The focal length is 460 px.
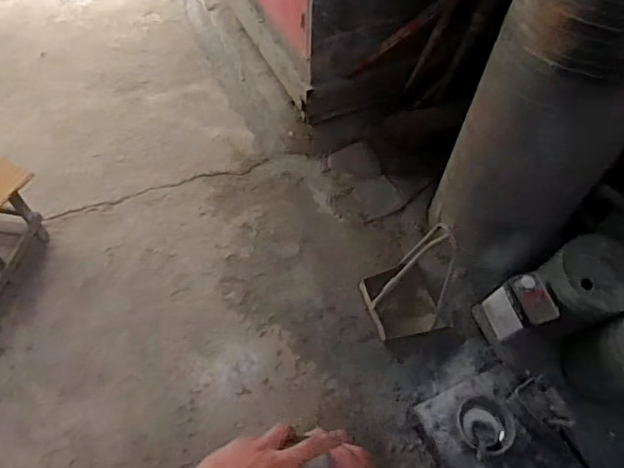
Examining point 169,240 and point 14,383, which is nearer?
point 14,383

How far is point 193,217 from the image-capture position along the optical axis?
77.88 inches

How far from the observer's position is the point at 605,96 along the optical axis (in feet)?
3.822

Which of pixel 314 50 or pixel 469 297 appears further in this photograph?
pixel 314 50

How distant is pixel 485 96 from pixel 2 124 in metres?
2.286

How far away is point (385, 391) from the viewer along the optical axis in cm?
161.1

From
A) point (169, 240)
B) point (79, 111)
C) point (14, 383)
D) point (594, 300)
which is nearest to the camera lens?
point (594, 300)

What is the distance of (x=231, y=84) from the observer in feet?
8.166

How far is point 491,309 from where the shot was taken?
5.163 ft

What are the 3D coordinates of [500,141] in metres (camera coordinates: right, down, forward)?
(0.617, -0.303, 1.493)

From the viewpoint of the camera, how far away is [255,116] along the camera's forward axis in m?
2.346

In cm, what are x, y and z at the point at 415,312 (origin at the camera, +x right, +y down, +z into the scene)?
(39.4, 30.2, 174.6)

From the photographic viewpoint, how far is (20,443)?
1428 millimetres

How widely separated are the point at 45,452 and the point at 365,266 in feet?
4.095

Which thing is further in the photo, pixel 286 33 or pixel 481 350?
pixel 286 33

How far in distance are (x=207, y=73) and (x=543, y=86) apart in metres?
1.848

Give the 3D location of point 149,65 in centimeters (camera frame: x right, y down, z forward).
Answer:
(-92.1, -95.5, 259.2)

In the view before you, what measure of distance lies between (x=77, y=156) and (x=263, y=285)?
115.7 centimetres

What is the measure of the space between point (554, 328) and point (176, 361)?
4.254ft

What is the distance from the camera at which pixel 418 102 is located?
2118 millimetres

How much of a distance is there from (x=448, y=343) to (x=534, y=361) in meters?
0.274

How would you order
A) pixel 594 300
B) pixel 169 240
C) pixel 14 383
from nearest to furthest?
pixel 594 300 < pixel 14 383 < pixel 169 240

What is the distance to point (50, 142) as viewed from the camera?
88.48 inches
